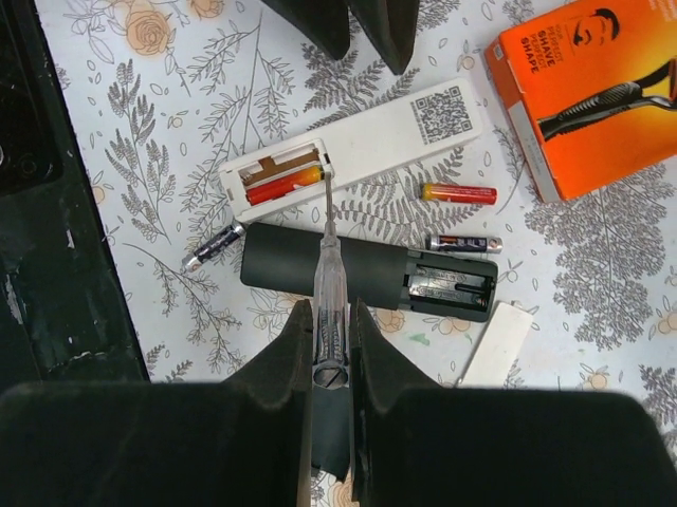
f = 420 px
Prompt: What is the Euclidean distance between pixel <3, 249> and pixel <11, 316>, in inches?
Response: 1.7 in

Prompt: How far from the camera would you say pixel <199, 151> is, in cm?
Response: 25.1 cm

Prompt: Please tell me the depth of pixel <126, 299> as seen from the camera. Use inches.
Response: 10.1 in

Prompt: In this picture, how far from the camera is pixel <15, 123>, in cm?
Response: 24.9 cm

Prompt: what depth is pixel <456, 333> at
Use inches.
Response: 10.0 in

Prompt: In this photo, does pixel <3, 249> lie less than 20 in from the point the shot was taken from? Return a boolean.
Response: true

